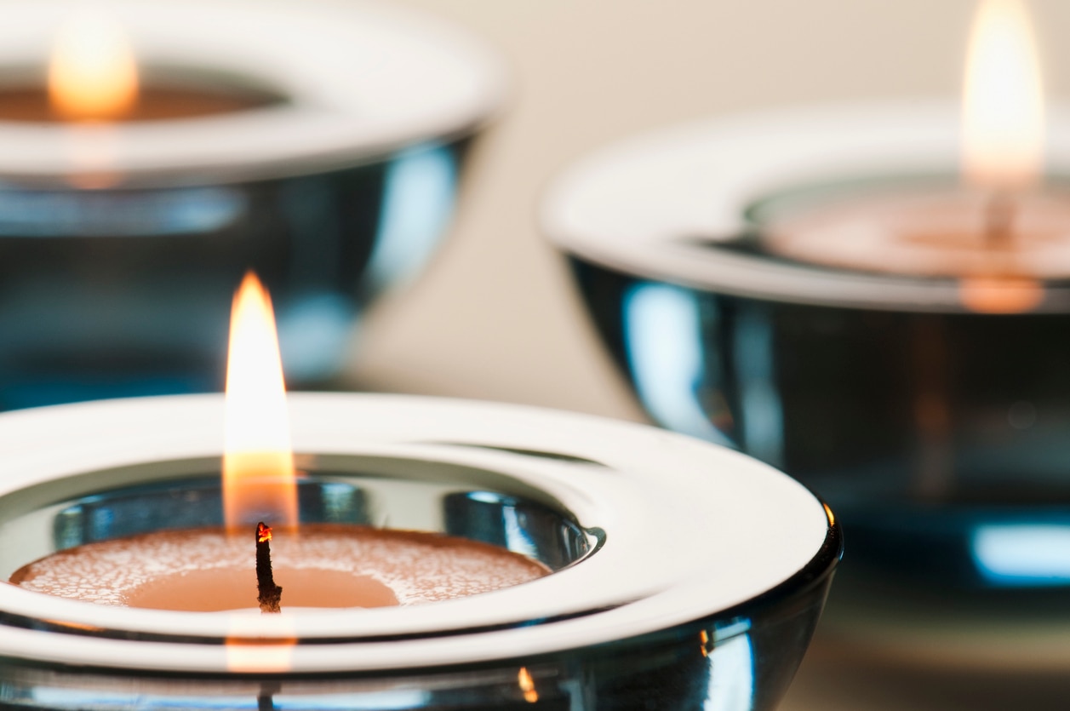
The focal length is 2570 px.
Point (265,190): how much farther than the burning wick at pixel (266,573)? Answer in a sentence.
How much farther point (265,190) is than the burning wick at pixel (266,573) from the camera: 2.9 inches.

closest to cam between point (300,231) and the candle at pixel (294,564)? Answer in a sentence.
Comparing point (300,231) and the candle at pixel (294,564), the smaller distance from the camera belongs to the candle at pixel (294,564).

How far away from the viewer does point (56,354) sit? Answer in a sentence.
The camera depth at point (56,354) is 9.8 inches.

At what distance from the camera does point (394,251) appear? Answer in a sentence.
Measured from the camera, point (394,251) is 10.3 inches away.

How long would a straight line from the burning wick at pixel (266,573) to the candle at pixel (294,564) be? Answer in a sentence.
Measured point to point, the burning wick at pixel (266,573) and the candle at pixel (294,564) are 0.5 inches apart.

